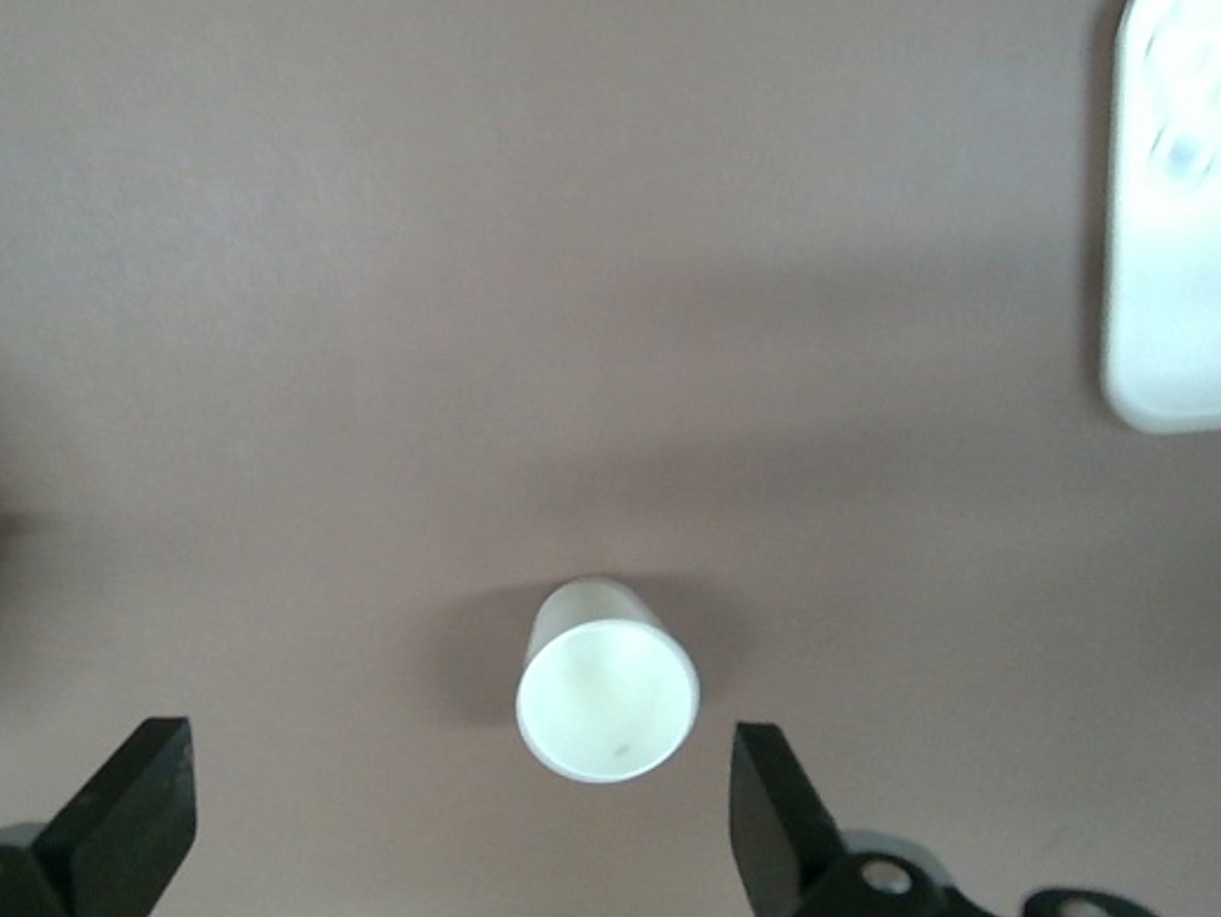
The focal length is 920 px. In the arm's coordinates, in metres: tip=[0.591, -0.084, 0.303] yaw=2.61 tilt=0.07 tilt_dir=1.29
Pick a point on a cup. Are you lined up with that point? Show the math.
Cup: pixel (609, 696)
Going straight down, the gripper lands at: (489, 456)
Gap right in the image ≈ 0.052 m
Gap up in the image ≈ -0.095 m
Image right, in the arm's axes = (cos(yaw), sin(yaw)) = (cos(2.61), sin(2.61)) = (-0.862, 0.507)
Image up, in the arm's axes = (-sin(yaw), cos(yaw)) = (-0.507, -0.862)
Move = gap right × image right + gap up × image up = 0.052 × (-0.862, 0.507) + (-0.095) × (-0.507, -0.862) = (0.003, 0.108) m
Target = tip + move = (0.591, -0.084) + (0.003, 0.108) = (0.594, 0.024) m
Length of the move = √(0.003² + 0.108²) = 0.108 m
Lined up (within 0.02 m)? 0.108 ≥ 0.02, so no
